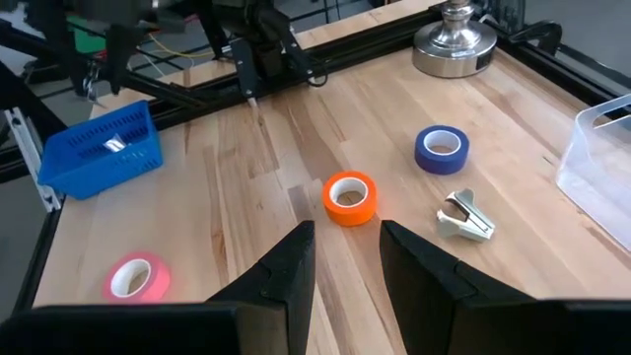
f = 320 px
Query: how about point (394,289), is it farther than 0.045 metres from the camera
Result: yep
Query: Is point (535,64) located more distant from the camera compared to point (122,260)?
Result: yep
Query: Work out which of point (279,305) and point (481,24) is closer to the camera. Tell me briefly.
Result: Going with point (279,305).
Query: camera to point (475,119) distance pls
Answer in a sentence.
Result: Its depth is about 0.436 metres.
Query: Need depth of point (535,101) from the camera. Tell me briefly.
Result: 0.439 metres, roughly.
